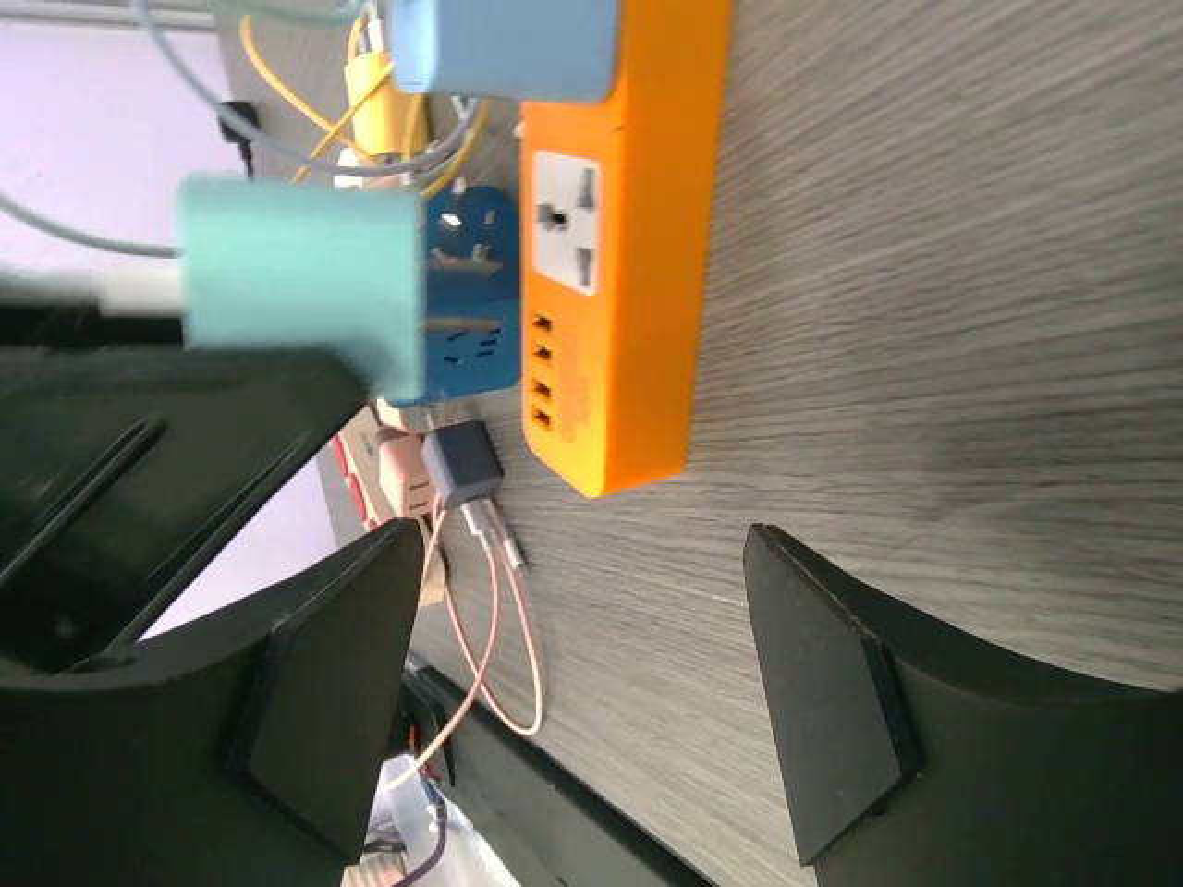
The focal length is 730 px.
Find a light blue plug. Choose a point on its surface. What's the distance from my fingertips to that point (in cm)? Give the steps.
Where the fingertips would meet: pixel (580, 530), depth ≈ 14.9 cm
Light blue plug: pixel (527, 50), depth ≈ 14.6 cm
Ahead = object depth - fingertip depth = 14.6 - 14.9 = -0.3 cm
Right of the fingertips ≈ -1.1 cm
Down from the fingertips ≈ -9.8 cm
Total distance = √(ahead² + right² + down²) = √((-0.3)² + (-1.1)² + (-9.8)²) = 9.9 cm
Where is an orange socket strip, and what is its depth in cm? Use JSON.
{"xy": [618, 170], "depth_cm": 16.8}
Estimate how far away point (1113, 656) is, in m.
0.126
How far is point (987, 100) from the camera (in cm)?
12.4
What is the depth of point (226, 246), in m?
0.126
